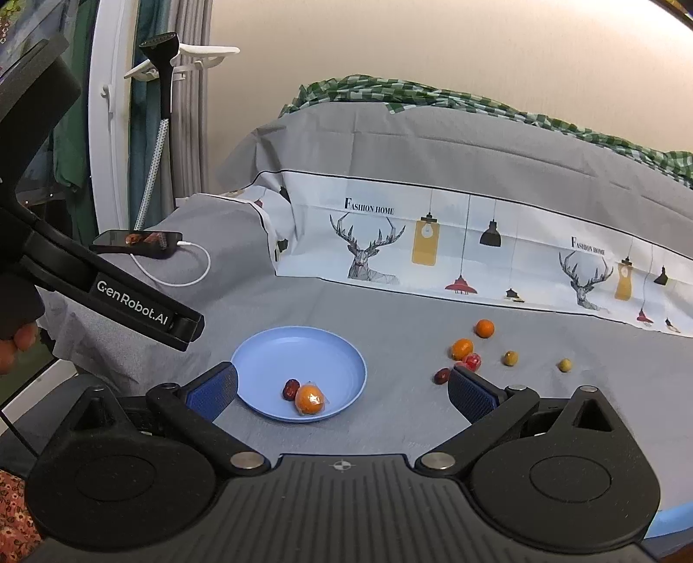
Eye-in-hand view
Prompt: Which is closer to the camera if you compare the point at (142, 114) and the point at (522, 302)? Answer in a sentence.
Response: The closer one is the point at (522, 302).

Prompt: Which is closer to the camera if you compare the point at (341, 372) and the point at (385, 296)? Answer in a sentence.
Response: The closer one is the point at (341, 372).

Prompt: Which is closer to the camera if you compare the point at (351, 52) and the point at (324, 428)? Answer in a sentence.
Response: The closer one is the point at (324, 428).

